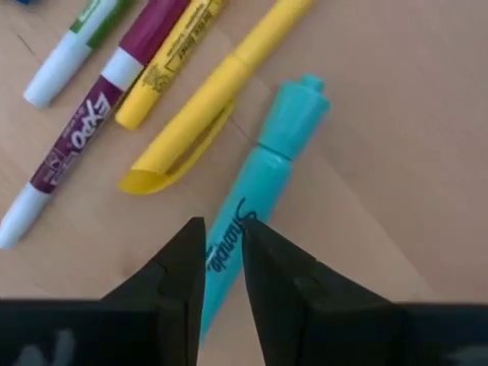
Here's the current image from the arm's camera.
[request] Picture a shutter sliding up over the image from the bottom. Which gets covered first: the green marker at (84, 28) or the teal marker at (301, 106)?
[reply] The teal marker
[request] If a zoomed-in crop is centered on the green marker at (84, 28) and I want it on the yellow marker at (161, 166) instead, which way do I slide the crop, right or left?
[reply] Right
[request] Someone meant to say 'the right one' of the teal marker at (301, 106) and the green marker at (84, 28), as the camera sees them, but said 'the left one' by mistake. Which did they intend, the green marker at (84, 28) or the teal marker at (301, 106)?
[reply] The teal marker
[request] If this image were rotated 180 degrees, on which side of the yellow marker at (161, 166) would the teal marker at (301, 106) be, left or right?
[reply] Left
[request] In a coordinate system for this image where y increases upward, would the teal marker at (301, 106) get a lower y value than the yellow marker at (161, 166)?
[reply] No
